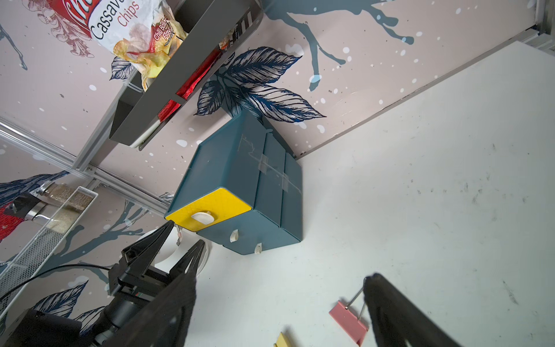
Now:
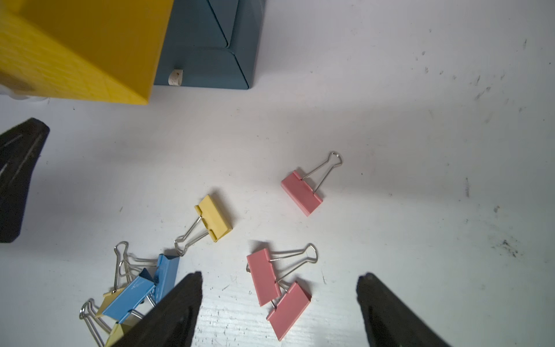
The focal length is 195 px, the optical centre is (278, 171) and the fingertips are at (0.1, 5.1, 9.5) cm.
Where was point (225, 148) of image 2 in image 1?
[290, 289]
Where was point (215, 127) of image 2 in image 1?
[283, 274]
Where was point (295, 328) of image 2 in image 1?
out of view
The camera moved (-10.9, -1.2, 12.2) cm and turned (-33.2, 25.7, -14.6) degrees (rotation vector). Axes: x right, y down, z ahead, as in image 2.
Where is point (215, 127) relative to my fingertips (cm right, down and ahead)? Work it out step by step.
Same point in image 1: (283, 274)
Lens distortion: small
Corrected for the turn = (283, 274) rotated by (33.2, -25.7, 14.6) degrees = (181, 142)
Disparity in x = 181 − 215 = -34 px
Pixels from centre = 181 − 278 = -97 px
Depth = (focal length × move right − pixels from centre × move ahead) ÷ disparity = (195 × (-10.9) − (-97) × 12.2) ÷ (-34) = (-2125.5 − (-1183.4)) ÷ (-34) = -942.1 ÷ (-34) = 27.7 cm
Right of the camera ≈ -8.9 cm
Down from the camera ≈ -5.9 cm
From the fingertips = (right, down, depth) − fingertips = (-8.9, -5.9, 27.7) − (0.1, 5.1, 9.5) = (-9.0, -11.0, 18.2) cm
Between the fingers? no
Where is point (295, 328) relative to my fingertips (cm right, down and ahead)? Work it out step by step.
Same point in image 1: out of view, so can't triangulate
Depth by eye ≈ 22.5 cm
Right of the camera ≈ 1.9 cm
Down from the camera ≈ 17.0 cm
From the fingertips = (right, down, depth) − fingertips = (1.9, 17.0, 22.5) − (0.1, 5.1, 9.5) = (1.8, 11.9, 13.0) cm
Between the fingers? no
